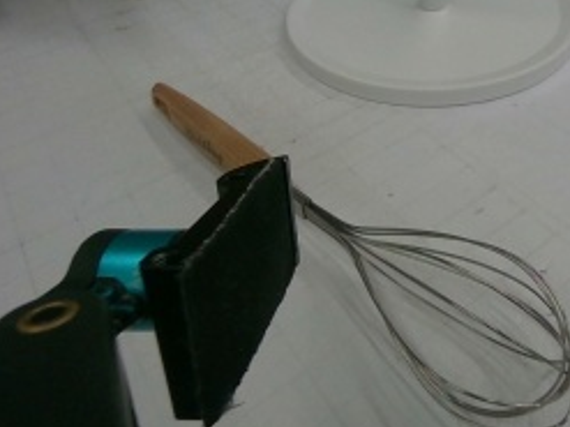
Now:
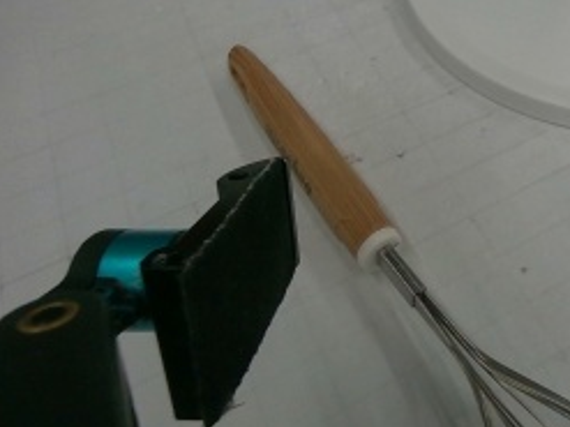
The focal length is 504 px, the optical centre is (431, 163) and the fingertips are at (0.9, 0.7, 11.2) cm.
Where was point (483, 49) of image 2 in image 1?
[350, 65]
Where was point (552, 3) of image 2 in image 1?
[401, 32]
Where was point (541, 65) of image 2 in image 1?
[394, 69]
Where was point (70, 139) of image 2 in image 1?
[17, 169]
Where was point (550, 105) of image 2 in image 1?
[402, 91]
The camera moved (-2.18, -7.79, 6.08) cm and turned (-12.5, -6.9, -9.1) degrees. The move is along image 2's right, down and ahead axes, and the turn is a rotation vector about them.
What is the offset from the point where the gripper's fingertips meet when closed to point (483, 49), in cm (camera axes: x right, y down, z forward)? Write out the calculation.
Match in image 1: (350, 65)
Lens distortion: small
With the camera's turn undone = (350, 65) rotated by (12.5, 6.9, 9.1) degrees = (434, -62)
Shift in y = -62 - 49 = -111 px
Pixels from centre = -62 - 163 = -225 px
Depth = (focal length * move down - pixels from centre * move ahead) / shift = (504 * (-7.79) - (-225) * 6.08) / (-111) = (-3926.16 - (-1368)) / (-111) = -2558.16 / (-111) = 23.0 cm
Right of the camera = (x - centre x) * depth / focal length = (483 - 431) * 23.0 / 504 = 2.4 cm
Down from the camera = (y - centre y) * depth / focal length = (49 - 163) * 23.0 / 504 = -5.2 cm
From the fingertips = (right, down, depth) - fingertips = (2.4, -5.2, 23.0) - (0.9, 0.7, 11.2) = (1.5, -5.9, 11.8) cm
If I closed now, would that point be between the fingertips? no
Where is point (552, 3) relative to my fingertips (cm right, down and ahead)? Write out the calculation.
Match in image 1: (401, 32)
Lens distortion: small
With the camera's turn undone = (401, 32) rotated by (12.5, 6.9, 9.1) degrees = (494, -93)
Shift in y = -93 - 3 = -96 px
Pixels from centre = -93 - 163 = -256 px
Depth = (focal length * move down - pixels from centre * move ahead) / shift = (504 * (-7.79) - (-256) * 6.08) / (-96) = (-3926.16 - (-1556.48)) / (-96) = -2369.68 / (-96) = 24.7 cm
Right of the camera = (x - centre x) * depth / focal length = (552 - 431) * 24.7 / 504 = 5.9 cm
Down from the camera = (y - centre y) * depth / focal length = (3 - 163) * 24.7 / 504 = -7.8 cm
From the fingertips = (right, down, depth) - fingertips = (5.9, -7.8, 24.7) - (0.9, 0.7, 11.2) = (5.0, -8.5, 13.5) cm
If I closed now, would that point be between the fingertips? no
